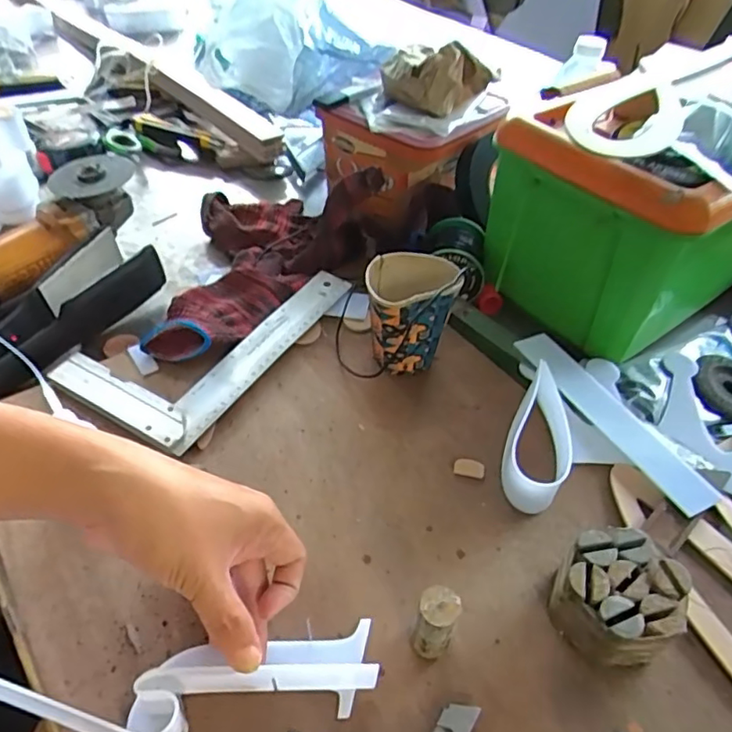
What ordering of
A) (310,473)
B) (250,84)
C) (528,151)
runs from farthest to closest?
1. (250,84)
2. (528,151)
3. (310,473)

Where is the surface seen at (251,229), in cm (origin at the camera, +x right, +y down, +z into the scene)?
(-13.8, -16.4, 70.4)

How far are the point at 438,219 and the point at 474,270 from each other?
9.8cm

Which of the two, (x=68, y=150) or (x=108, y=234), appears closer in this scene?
(x=108, y=234)

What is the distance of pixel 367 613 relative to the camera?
38.9 cm

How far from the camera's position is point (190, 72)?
1.086 metres

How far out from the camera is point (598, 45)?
0.647 metres

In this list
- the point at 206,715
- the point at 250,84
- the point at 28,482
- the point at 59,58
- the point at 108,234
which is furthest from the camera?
the point at 59,58

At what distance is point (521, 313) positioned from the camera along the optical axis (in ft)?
2.034

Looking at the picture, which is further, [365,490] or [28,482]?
[365,490]

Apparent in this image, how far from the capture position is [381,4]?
1.531 metres

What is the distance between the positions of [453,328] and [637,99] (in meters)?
0.260

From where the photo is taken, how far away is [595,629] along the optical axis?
13.69 inches

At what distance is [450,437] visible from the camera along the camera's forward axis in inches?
19.55

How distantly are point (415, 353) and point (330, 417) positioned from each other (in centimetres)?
9.5

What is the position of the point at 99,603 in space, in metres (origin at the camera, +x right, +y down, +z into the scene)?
(-0.175, 0.156, 0.383)

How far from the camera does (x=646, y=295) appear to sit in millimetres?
521

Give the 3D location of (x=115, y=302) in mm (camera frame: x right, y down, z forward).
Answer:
(-251, -64, 585)

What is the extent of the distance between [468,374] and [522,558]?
18.2 centimetres

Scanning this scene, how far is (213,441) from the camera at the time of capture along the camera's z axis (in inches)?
18.77

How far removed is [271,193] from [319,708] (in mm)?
676

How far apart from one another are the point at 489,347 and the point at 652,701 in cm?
31.1
